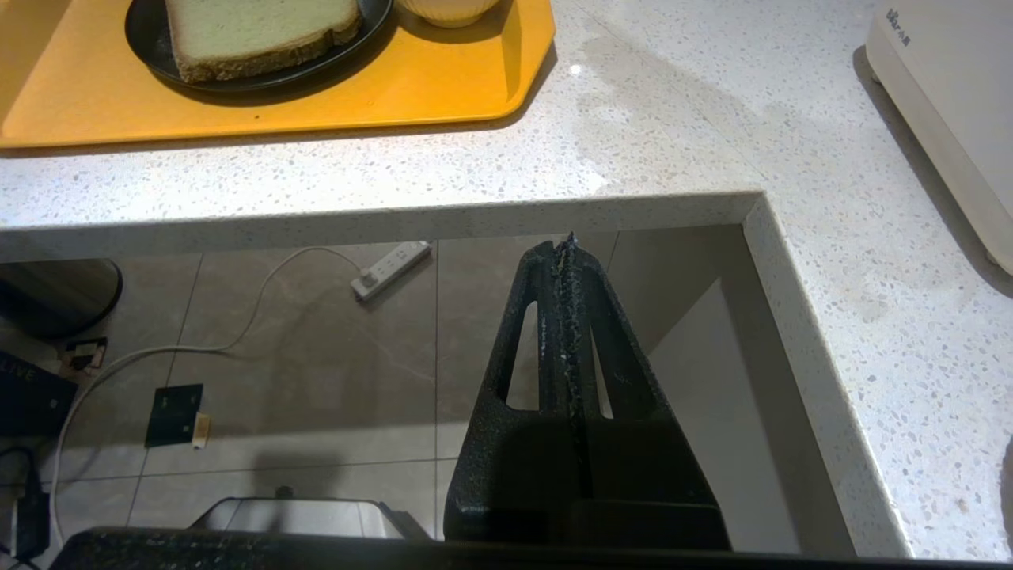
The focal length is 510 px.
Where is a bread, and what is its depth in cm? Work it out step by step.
Pixel: (240, 38)
Opposite edges: (172, 41), (348, 41)
Size in the image = 348 - 172 = 176 px
Actual size ≈ 11.7 cm
Distance = focal length × actual size / size in the image = 510 × 11.7 / 176 = 33.9 cm
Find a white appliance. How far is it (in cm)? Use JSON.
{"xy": [940, 40], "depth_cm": 30.9}
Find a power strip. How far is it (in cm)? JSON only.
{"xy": [381, 267], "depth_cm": 124.4}
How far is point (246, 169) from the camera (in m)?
0.337
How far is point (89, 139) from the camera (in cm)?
33.3
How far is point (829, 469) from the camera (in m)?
0.280
